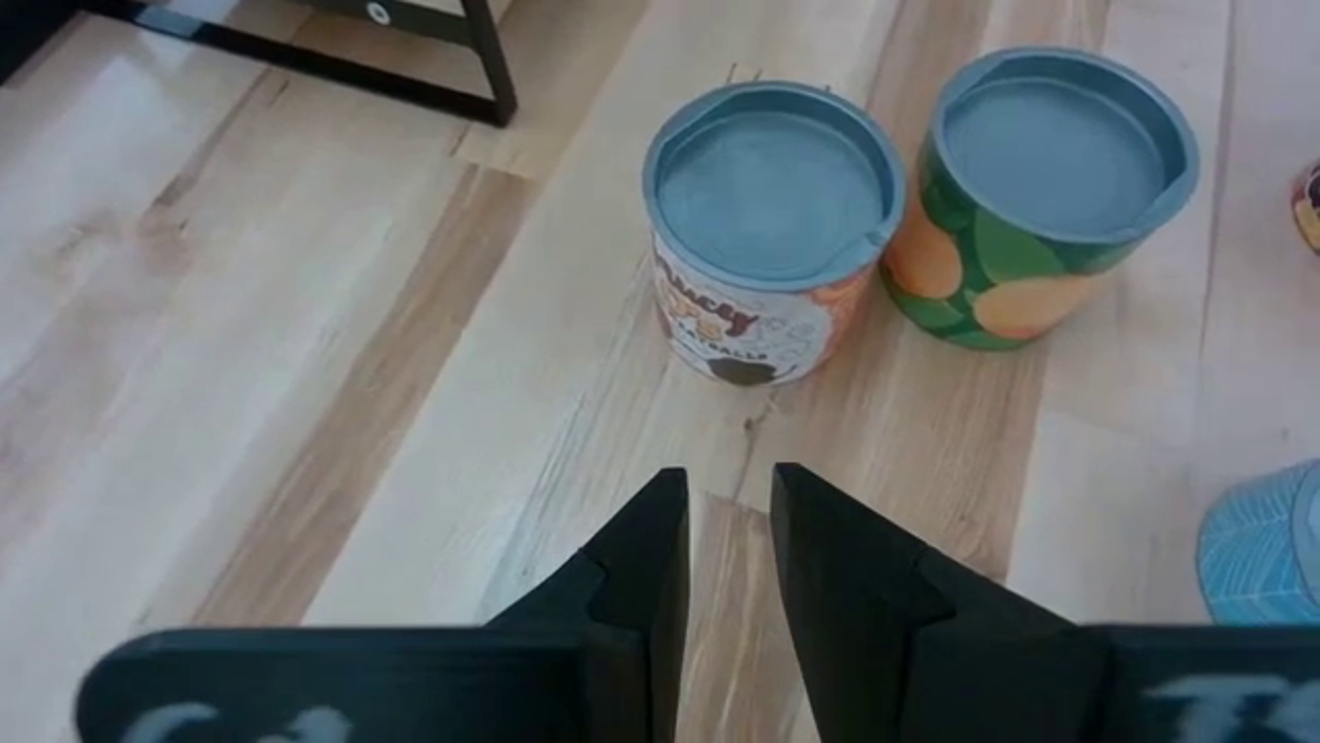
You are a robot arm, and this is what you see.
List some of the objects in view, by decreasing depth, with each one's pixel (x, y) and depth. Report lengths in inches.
- green cup with lid: [1042, 170], 6.8 in
- blue cup: [1259, 547], 6.4 in

